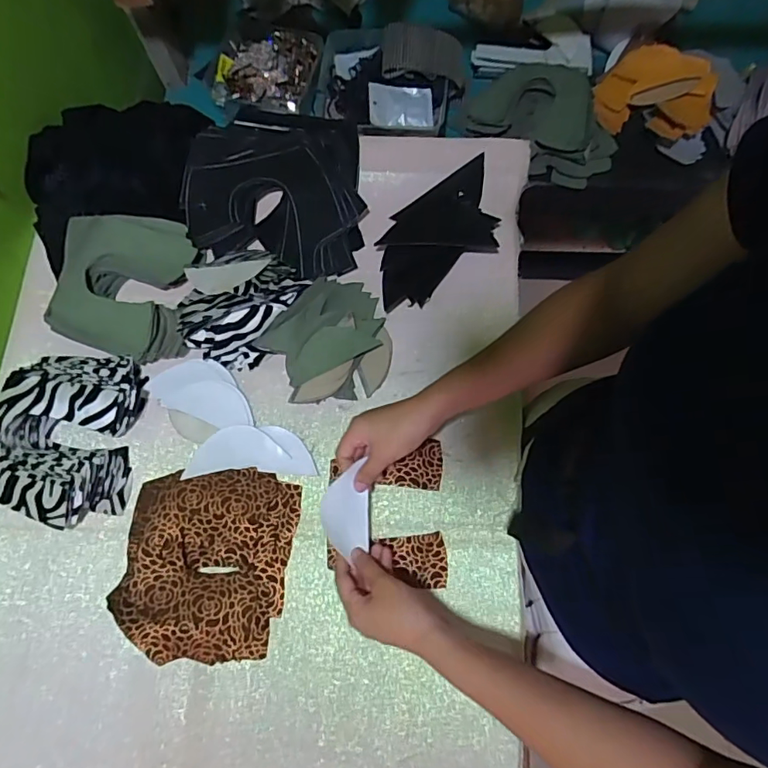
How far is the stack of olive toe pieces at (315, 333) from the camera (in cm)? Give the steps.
Edges: (254, 343), (392, 343)
True size ≈ 15.8 cm
Size in pixels = 392 - 254 = 138 px
Focal length ≈ 510 px
Distance from the camera = focal length · true size / size in pixels = 510 · 15.8 / 138 = 58.4 cm
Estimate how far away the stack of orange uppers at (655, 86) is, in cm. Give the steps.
Edges: (593, 90), (715, 90)
True size ≈ 19.0 cm
Size in pixels = 715 - 593 = 122 px
Distance from the camera = focal length · true size / size in pixels = 510 · 19.0 / 122 = 79.4 cm
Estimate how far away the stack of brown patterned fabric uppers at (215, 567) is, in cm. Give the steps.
Edges: (209, 474), (209, 666)
True size ≈ 19.6 cm
Size in pixels = 666 - 474 = 192 px
Distance from the camera = focal length · true size / size in pixels = 510 · 19.6 / 192 = 52.1 cm
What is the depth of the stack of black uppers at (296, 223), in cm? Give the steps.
Edges: (183, 209), (368, 209)
True size ≈ 23.3 cm
Size in pixels = 368 - 183 = 185 px
Distance from the camera = focal length · true size / size in pixels = 510 · 23.3 / 185 = 64.2 cm
